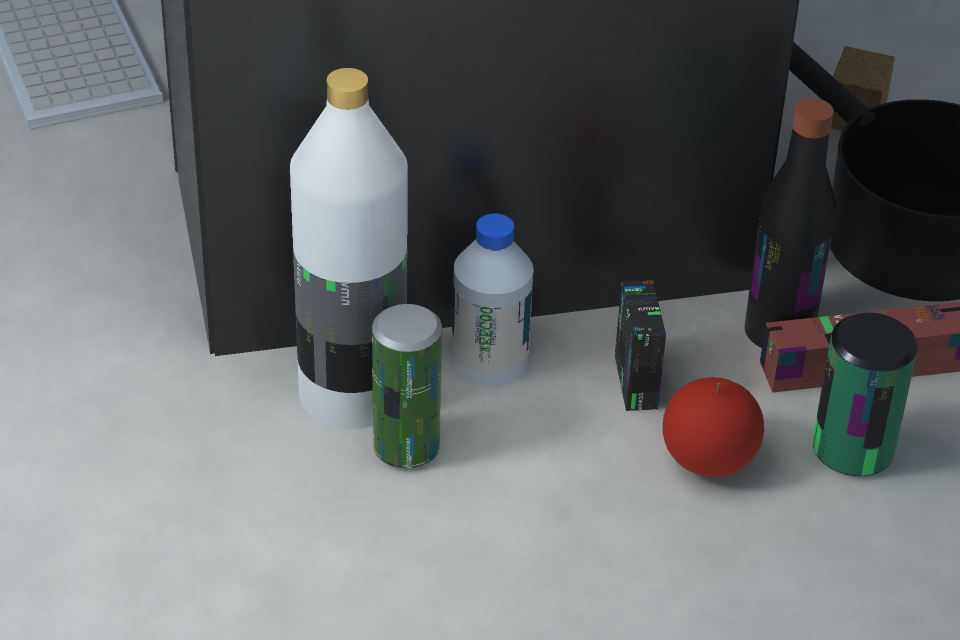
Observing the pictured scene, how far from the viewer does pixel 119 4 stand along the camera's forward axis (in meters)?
2.166

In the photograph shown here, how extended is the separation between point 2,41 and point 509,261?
669mm

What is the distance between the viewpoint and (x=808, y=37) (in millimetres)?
2176

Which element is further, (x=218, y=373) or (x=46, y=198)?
(x=46, y=198)

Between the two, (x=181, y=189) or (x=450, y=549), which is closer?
(x=450, y=549)

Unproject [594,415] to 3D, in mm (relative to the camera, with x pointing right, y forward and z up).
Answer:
(93, 1758, -78)

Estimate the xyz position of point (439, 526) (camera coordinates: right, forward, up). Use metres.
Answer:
(-0.031, 1.661, -0.159)

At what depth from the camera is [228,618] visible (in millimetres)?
1587

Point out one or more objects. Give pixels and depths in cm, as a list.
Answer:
- bottle [492,306]: 172.2 cm
- can [864,393]: 165.0 cm

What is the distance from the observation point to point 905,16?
221.0 centimetres

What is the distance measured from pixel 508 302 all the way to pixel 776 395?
242 millimetres

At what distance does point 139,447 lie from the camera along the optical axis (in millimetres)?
1716

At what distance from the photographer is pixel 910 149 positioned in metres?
1.969

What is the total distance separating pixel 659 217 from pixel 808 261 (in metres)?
0.132

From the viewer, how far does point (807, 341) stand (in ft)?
5.786

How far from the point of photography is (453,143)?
1705 mm

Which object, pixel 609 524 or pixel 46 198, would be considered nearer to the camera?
pixel 609 524

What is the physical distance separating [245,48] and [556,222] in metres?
0.320
